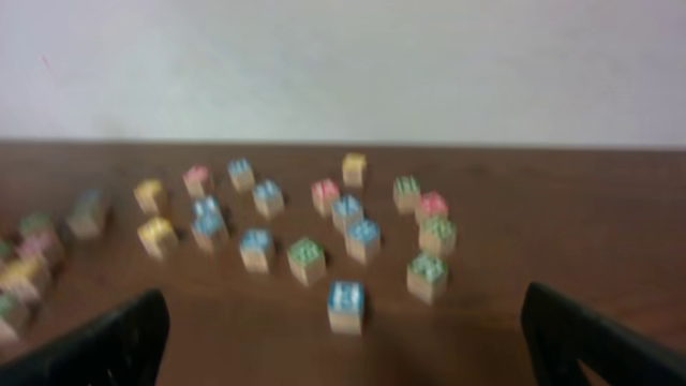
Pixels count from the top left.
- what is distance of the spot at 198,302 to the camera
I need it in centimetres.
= 37.4
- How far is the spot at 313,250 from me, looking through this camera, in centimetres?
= 37.9
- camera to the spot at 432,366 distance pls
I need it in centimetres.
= 29.8
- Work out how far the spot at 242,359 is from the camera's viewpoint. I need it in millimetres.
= 318
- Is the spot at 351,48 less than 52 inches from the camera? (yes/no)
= yes
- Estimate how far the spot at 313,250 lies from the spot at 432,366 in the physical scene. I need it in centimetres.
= 16.1
